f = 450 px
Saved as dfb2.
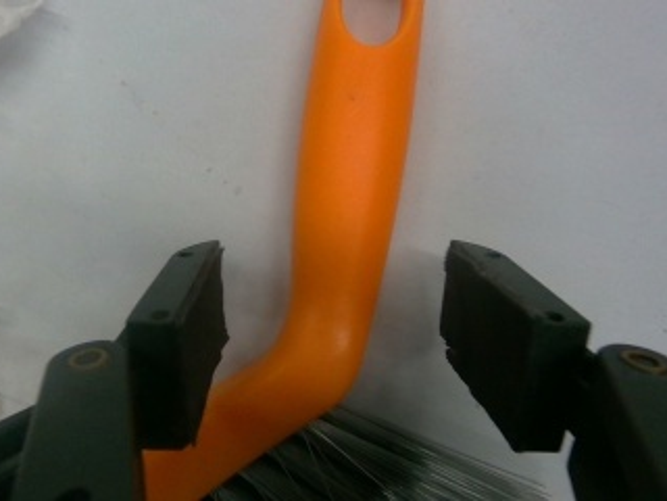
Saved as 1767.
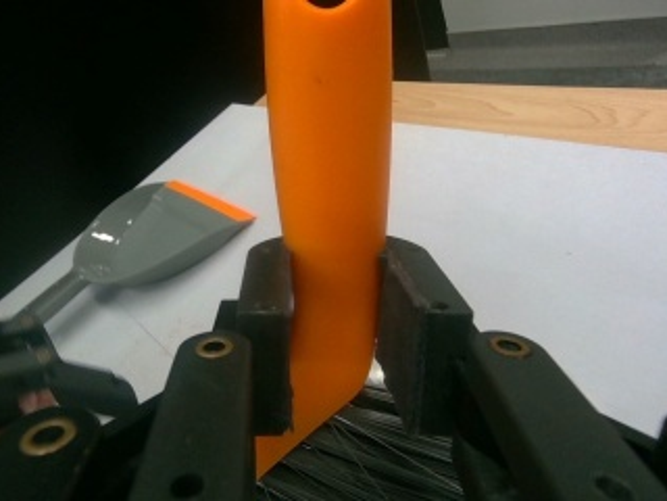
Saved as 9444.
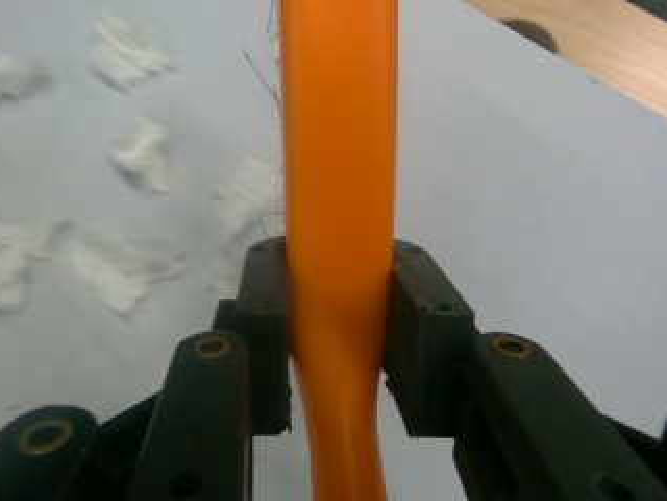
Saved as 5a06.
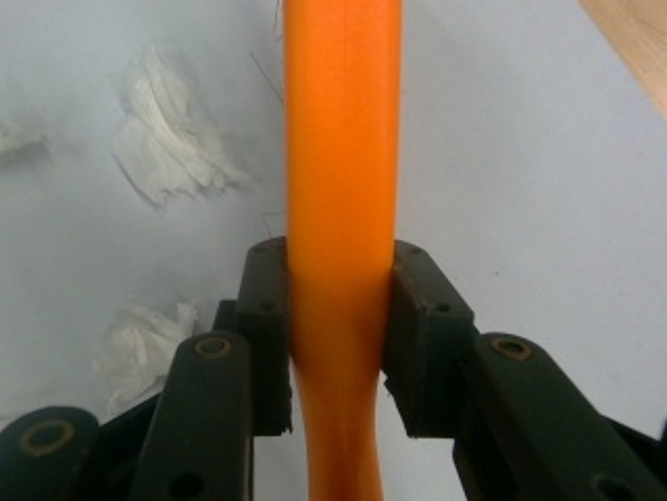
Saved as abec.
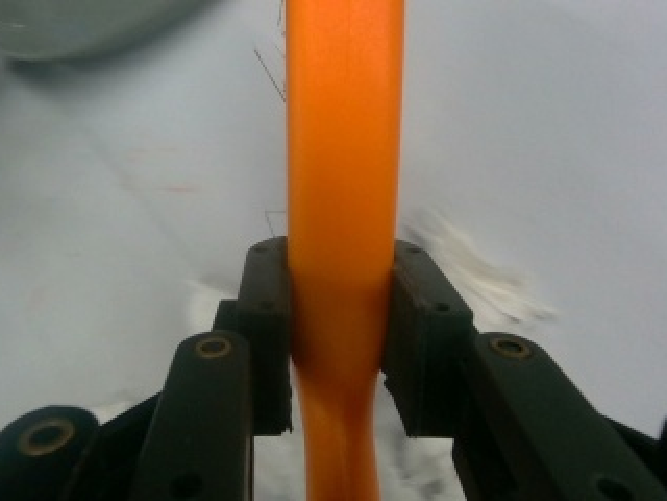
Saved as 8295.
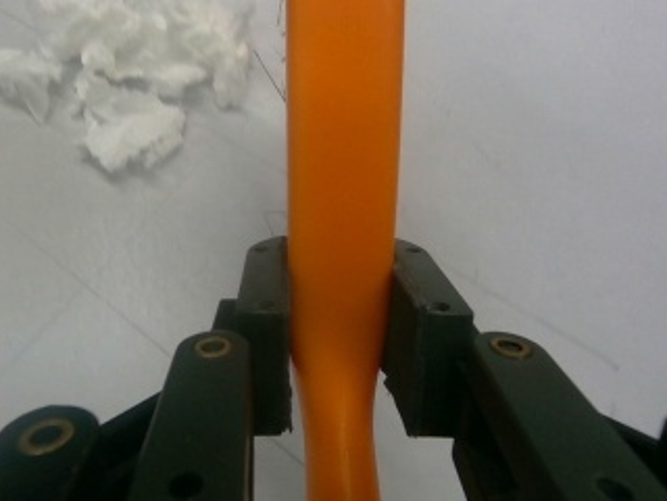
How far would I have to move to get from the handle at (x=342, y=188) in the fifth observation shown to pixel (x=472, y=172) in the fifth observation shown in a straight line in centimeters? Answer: About 13.4 cm, straight-line.
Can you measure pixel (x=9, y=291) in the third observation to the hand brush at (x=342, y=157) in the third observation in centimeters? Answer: Estimated: 20.3 cm.
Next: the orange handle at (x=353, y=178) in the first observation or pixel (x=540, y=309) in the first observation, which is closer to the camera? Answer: Pixel (x=540, y=309) in the first observation is the nearer one.
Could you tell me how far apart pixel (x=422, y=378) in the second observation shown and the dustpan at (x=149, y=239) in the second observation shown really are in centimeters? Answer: About 44.5 cm apart.
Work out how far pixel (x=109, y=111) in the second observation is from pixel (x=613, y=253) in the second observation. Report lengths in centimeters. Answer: That's roughly 67.3 cm.
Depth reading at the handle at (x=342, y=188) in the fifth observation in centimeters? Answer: That's 8.5 cm.
